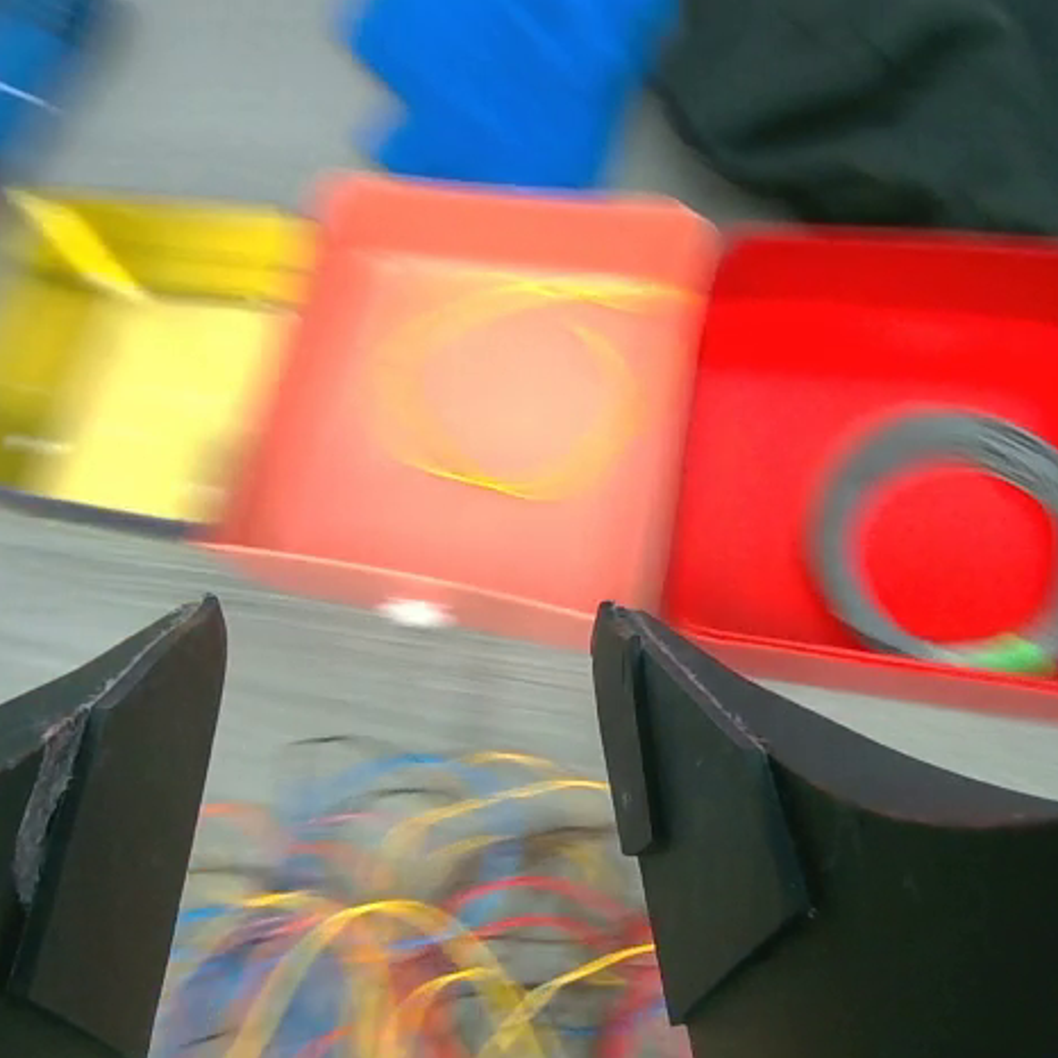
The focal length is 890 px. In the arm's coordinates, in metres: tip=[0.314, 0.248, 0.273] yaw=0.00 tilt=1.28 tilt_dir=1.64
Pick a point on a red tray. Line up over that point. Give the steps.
Red tray: at (836, 332)
Spot straight below the gripper: (549, 795)
Offset right in the image ~ 0.147 m
Offset up in the image ~ 0.210 m
Image right, in the arm's axes = (cos(yaw), sin(yaw)) = (cos(0.00), sin(0.00)) = (1.000, 0.000)
Image up, in the arm's axes = (-sin(yaw), cos(yaw)) = (0.000, 1.000)
Move = offset right * image right + offset up * image up = 0.147 * (1.000, 0.000) + 0.210 * (0.000, 1.000) = (0.147, 0.210) m
Goal = tip + move = (0.314, 0.248) + (0.147, 0.210) = (0.461, 0.458) m
Distance to move = sqrt(0.147**2 + 0.210**2) = 0.256 m
Lined up already (within 0.02 m)? 0.256 >= 0.02, so no
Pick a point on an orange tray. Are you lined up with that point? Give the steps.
Orange tray: at (486, 384)
Spot straight below the gripper: (549, 795)
Offset right in the image ~ -0.022 m
Offset up in the image ~ 0.200 m
Image right, in the arm's axes = (cos(yaw), sin(yaw)) = (cos(0.00), sin(0.00)) = (1.000, 0.000)
Image up, in the arm's axes = (-sin(yaw), cos(yaw)) = (0.000, 1.000)
Move = offset right * image right + offset up * image up = -0.022 * (1.000, 0.000) + 0.200 * (0.000, 1.000) = (-0.022, 0.200) m
Goal = tip + move = (0.314, 0.248) + (-0.022, 0.200) = (0.292, 0.448) m
Distance to move = sqrt((-0.022)**2 + 0.200**2) = 0.201 m
Lined up (within 0.02 m)? 0.201 >= 0.02, so no
